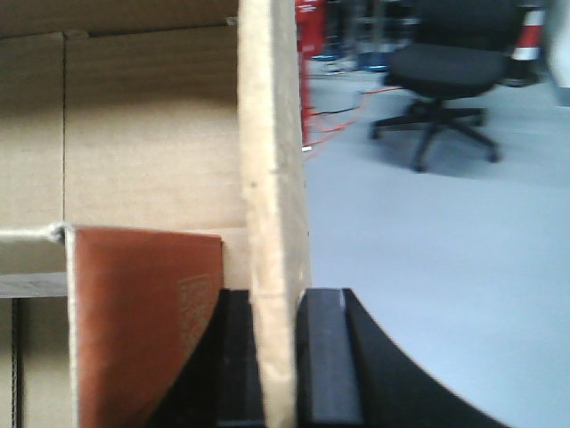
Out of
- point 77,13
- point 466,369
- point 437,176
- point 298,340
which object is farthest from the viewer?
point 437,176

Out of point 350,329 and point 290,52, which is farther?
point 290,52

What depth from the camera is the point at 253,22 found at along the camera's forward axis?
0.305ft

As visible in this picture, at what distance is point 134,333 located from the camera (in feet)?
0.457

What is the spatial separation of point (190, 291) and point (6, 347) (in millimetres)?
151

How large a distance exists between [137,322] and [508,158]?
6.406 ft

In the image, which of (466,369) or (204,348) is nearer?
(204,348)

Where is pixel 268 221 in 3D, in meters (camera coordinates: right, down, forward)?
(-0.003, 0.004, 0.085)

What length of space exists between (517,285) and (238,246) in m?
1.353

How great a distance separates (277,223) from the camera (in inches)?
3.35

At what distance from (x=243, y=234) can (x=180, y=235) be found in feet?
0.251

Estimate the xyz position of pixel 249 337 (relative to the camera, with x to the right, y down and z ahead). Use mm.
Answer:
(-7, 28, 89)

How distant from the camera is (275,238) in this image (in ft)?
0.278

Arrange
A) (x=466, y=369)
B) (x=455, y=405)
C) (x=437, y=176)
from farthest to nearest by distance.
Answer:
(x=437, y=176)
(x=466, y=369)
(x=455, y=405)

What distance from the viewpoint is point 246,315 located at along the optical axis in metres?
0.095

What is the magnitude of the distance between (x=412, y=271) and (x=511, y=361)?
0.370 metres

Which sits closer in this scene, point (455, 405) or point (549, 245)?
point (455, 405)

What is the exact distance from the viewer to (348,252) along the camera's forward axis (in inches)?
60.28

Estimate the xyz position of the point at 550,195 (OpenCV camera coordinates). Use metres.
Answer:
(0.987, -0.017, 1.642)

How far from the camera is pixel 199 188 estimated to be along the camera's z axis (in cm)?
27.7

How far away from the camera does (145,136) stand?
0.931 feet

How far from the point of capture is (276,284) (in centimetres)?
8.4

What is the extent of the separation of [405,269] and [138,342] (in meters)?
1.394
